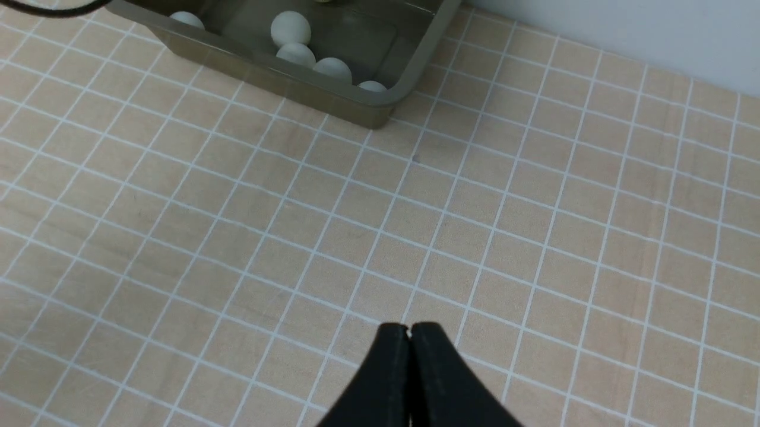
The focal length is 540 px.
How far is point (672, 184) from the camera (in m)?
0.511
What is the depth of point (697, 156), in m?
0.524
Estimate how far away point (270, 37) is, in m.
0.577
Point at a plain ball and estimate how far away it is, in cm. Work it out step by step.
Location: (291, 30)
Opposite edges: (270, 31), (309, 26)
Apparent size = sqrt((309 - 270)^2 + (31 - 26)^2) = 39 px
Actual size: about 4.0 cm
Distance = focal length * actual size / apparent size = 540 * 4.0 / 39 = 55.4 cm
